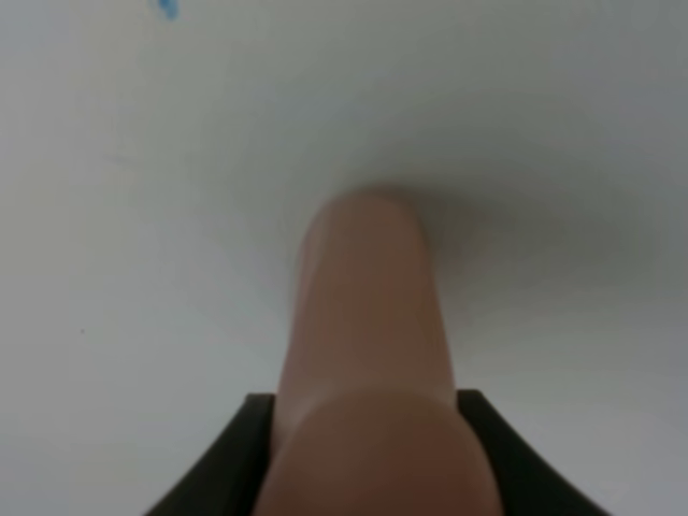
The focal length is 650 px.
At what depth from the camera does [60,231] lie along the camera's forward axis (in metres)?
0.153

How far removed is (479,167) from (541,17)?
0.030m

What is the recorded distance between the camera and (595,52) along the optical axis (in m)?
0.127

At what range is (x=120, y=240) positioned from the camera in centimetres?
15.3

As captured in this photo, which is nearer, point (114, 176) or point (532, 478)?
point (532, 478)

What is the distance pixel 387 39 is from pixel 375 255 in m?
0.043

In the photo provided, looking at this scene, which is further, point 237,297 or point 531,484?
point 237,297

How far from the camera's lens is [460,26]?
0.127m

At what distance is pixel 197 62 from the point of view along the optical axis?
5.32 inches

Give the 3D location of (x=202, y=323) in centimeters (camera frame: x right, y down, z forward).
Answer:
(-3.5, 1.5, 16.1)

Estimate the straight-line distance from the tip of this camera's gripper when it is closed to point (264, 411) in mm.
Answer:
21

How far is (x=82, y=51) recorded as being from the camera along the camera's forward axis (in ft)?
0.448

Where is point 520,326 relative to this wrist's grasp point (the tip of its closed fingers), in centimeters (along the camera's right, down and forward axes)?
(3.6, -1.6, 3.1)

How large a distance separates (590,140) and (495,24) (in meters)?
0.031

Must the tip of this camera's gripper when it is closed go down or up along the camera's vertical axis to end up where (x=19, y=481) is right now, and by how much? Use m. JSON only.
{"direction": "down", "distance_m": 0.032}

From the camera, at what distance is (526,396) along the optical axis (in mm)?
158

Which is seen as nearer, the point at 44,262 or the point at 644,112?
the point at 644,112

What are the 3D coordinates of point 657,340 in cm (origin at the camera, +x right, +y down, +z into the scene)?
(7.2, 1.8, 14.9)

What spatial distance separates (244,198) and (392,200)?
0.033 metres

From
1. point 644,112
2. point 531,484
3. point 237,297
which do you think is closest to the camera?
point 531,484

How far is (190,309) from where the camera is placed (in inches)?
6.26

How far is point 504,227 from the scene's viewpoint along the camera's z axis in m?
0.141

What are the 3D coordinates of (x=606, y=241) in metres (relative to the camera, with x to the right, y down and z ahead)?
(0.056, -0.004, 0.140)

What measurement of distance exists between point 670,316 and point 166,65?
0.123m

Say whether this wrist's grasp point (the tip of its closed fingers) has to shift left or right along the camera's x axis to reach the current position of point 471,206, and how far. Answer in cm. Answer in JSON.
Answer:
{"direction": "right", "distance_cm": 2.3}

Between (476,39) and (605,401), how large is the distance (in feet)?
0.298

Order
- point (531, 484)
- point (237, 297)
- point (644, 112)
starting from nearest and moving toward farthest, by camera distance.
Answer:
1. point (531, 484)
2. point (644, 112)
3. point (237, 297)
